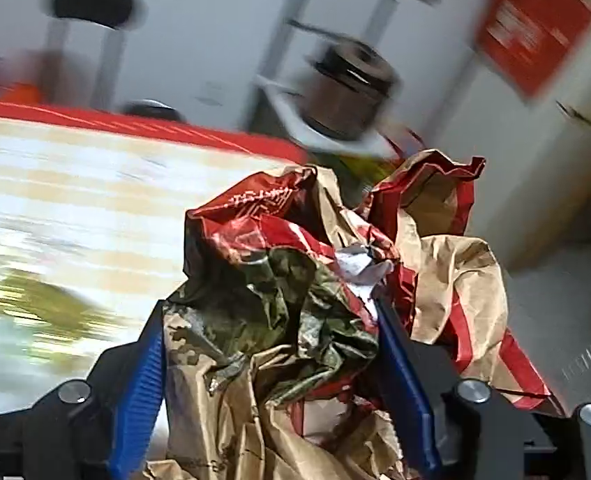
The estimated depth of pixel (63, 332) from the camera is 28 centimeters.
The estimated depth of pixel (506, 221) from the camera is 160 centimeters.
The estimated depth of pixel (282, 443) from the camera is 10 centimeters.
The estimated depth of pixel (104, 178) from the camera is 47 centimeters.
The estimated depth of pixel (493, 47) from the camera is 144 centimeters.
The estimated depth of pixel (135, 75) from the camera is 131 centimeters.
